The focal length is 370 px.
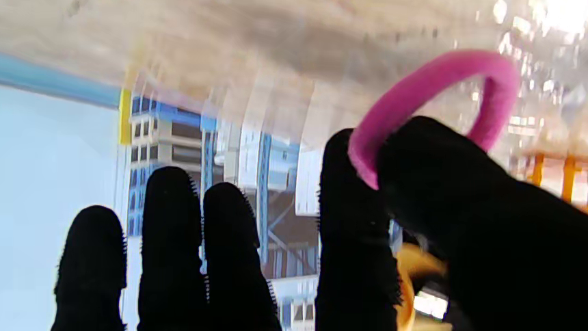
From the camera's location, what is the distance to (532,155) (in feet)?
1.428

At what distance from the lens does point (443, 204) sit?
2.93 inches

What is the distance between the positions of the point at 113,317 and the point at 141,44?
0.715ft

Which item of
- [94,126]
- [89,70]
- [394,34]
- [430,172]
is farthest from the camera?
[94,126]

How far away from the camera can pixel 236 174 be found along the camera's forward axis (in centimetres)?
53.6

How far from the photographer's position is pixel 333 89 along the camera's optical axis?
1.005 ft

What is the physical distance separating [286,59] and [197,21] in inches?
2.62

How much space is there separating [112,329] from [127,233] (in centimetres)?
35.3

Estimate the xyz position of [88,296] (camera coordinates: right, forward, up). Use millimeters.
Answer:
(-60, 100, -38)

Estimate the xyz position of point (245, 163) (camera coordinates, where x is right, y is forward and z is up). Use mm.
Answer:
(-74, 549, 3)

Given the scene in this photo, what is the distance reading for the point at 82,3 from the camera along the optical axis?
8.25 inches

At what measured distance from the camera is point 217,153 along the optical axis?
51.4cm

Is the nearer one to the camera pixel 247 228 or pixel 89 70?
pixel 247 228

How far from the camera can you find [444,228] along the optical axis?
0.073 m

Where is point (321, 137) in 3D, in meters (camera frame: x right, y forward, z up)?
(0.035, 0.521, 0.037)

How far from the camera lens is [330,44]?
22.4 centimetres

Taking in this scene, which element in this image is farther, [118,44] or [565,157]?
[565,157]

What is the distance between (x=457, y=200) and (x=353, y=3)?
13.2cm

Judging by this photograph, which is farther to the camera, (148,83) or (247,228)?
(148,83)

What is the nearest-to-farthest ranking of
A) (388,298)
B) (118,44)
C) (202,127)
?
1. (388,298)
2. (118,44)
3. (202,127)

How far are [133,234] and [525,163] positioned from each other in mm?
478

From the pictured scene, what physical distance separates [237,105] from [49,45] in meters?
0.181

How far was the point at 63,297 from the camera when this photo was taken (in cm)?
10.1
